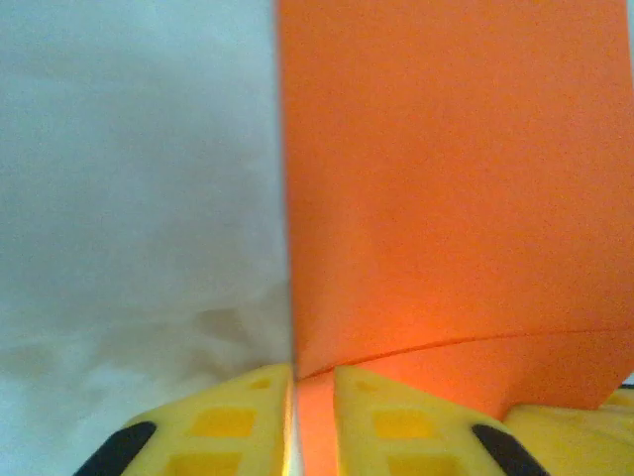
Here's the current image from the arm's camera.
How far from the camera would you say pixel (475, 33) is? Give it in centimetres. Estimated at 9.0 centimetres.
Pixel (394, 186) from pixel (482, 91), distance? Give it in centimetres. Best guess: 3.2 centimetres.
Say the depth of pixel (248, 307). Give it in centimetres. Close to 8.7 centimetres.
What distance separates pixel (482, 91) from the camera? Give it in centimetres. About 9.5 centimetres.
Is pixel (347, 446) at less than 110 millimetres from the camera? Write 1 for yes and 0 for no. 1
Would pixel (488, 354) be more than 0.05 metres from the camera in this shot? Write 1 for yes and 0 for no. 1
